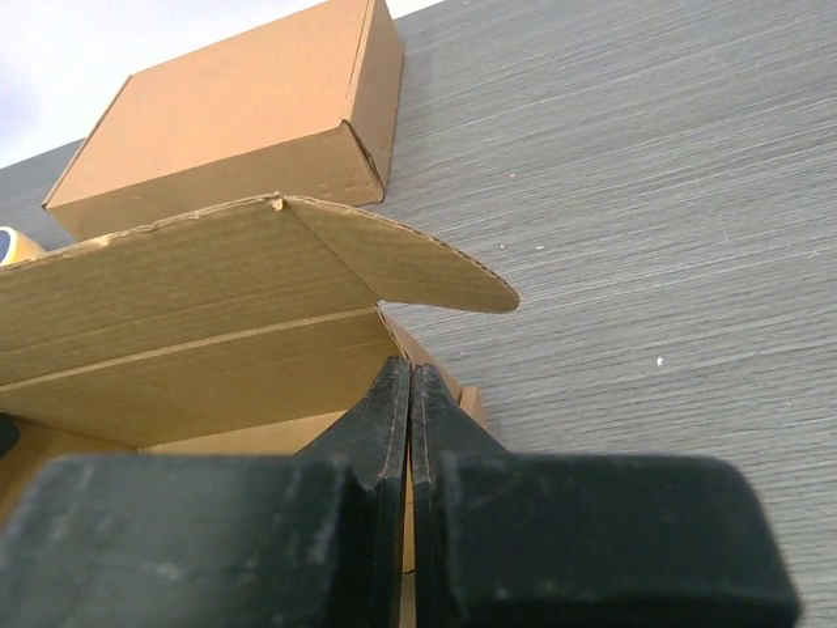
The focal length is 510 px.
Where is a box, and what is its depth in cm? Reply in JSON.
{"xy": [285, 105], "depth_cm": 34.6}
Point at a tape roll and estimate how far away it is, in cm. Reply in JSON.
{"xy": [16, 247], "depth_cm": 42.4}
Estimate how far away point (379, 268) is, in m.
0.122
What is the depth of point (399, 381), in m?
0.126
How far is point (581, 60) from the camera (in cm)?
36.5
